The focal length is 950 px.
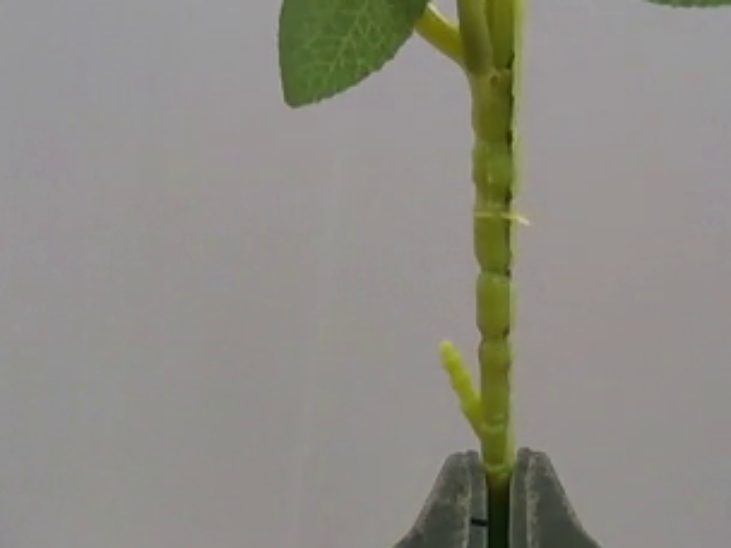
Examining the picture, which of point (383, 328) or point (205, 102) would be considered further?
point (205, 102)

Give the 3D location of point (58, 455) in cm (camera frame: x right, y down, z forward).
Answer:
(-28.2, 17.1, 91.8)

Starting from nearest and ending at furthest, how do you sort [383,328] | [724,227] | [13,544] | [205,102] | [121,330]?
[724,227] → [383,328] → [205,102] → [121,330] → [13,544]

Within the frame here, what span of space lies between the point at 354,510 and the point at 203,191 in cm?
28.2

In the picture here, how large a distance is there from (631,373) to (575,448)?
0.232ft

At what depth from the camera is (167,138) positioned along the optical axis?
2.602ft

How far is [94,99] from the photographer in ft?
2.700

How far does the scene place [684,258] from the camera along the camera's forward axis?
1.939ft

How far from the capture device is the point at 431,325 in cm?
69.8

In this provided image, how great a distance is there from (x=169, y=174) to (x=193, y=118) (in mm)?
52

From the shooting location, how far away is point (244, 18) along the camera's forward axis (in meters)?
0.737

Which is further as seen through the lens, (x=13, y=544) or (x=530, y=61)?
(x=13, y=544)

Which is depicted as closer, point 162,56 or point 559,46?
point 559,46

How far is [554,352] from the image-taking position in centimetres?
64.9

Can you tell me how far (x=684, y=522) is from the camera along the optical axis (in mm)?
617

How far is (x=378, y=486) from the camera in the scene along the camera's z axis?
744 mm

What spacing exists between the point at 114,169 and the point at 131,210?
0.036m

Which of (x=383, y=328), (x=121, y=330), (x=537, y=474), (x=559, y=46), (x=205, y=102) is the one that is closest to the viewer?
(x=537, y=474)

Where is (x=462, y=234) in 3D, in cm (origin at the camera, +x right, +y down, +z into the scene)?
(7.0, -2.8, 67.3)

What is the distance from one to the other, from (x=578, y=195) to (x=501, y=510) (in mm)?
530

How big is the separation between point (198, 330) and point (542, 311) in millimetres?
306

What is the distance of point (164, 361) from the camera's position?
2.739 ft

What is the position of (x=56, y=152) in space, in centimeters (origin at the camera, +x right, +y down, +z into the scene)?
(-25.7, -10.0, 85.4)
